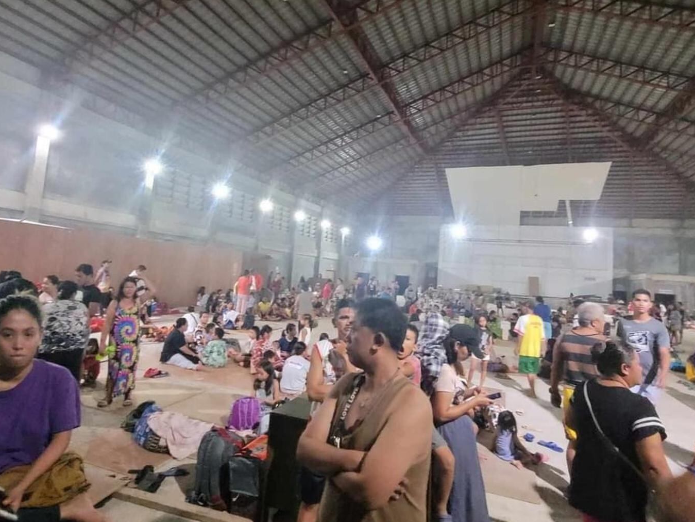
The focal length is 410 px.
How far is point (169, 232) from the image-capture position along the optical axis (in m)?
14.8

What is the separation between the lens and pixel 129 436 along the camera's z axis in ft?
14.0

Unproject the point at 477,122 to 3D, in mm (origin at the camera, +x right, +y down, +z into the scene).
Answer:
(5708, -6157, 17820)

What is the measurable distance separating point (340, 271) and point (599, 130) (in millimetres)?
16027

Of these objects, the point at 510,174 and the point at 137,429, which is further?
the point at 510,174

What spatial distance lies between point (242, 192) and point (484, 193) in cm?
1124

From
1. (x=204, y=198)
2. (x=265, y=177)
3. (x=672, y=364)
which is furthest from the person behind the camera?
(x=265, y=177)

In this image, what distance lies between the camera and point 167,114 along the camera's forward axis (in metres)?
12.9

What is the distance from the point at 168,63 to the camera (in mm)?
10551

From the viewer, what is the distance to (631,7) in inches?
398

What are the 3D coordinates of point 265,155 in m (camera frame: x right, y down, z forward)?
(-3.61, -4.63, 17.38)

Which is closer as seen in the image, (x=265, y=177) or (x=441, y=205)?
(x=265, y=177)

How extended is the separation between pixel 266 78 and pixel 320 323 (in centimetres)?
838

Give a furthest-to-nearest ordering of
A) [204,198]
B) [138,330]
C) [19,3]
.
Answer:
1. [204,198]
2. [19,3]
3. [138,330]

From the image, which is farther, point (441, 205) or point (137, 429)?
point (441, 205)

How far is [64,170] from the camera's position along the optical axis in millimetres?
11058

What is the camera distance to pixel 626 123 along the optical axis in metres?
16.2

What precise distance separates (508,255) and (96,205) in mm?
20696

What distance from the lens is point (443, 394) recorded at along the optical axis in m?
2.77

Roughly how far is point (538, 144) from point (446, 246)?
855 cm

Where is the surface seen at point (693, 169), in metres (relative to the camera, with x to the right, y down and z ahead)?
(14.94, -3.99, 17.86)

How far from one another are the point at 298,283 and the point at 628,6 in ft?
55.6

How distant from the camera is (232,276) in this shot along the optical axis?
650 inches
